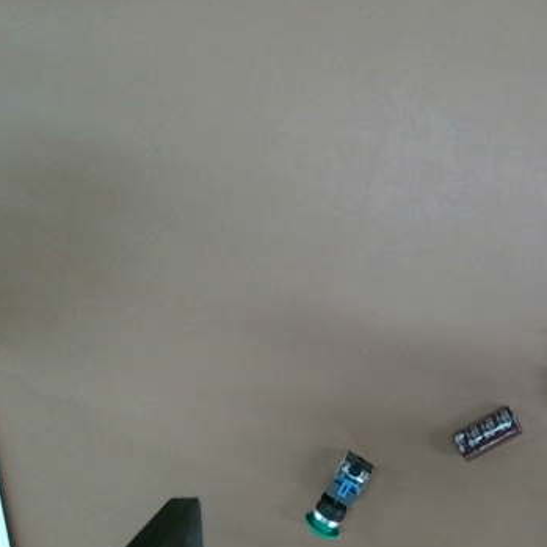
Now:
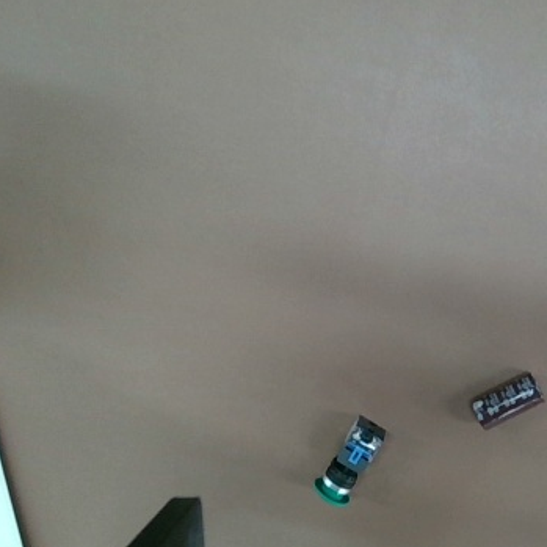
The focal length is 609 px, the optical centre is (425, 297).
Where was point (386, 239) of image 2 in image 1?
[371, 282]
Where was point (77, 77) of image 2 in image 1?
[89, 140]
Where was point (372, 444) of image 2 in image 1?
[360, 477]
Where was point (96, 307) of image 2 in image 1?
[99, 351]
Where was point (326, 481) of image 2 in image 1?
[316, 515]
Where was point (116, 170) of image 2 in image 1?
[123, 223]
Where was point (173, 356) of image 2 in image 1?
[171, 396]
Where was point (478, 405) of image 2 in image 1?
[460, 437]
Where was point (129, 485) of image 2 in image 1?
[125, 523]
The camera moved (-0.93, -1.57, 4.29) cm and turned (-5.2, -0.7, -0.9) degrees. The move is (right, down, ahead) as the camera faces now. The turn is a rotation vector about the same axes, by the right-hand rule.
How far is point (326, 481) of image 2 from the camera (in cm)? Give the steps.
In image 1: (316, 515)
Lens distortion: small
Corrected for the turn = (316, 515) rotated by (5.2, 0.7, 0.9) degrees = (324, 452)
Disparity in y = 452 - 481 = -29 px
Pixels from centre = 452 - 297 = 155 px
Depth = (focal length * move down - pixels from centre * move ahead) / disparity = (609 * (-1.57) - 155 * 4.29) / (-29) = (-956.13 - 664.95) / (-29) = -1621.08 / (-29) = 55.9 cm
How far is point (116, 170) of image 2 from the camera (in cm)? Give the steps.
In image 1: (123, 223)
Lens distortion: small
Corrected for the turn = (123, 223) rotated by (5.2, 0.7, 0.9) degrees = (129, 162)
Disparity in x = 129 - 116 = 13 px
Pixels from centre = 129 - 425 = -296 px
Depth = (focal length * move right - pixels from centre * move ahead) / disparity = (609 * (-0.93) - (-296) * 4.29) / 13 = (-566.37 - (-1269.84)) / 13 = 703.47 / 13 = 54.1 cm
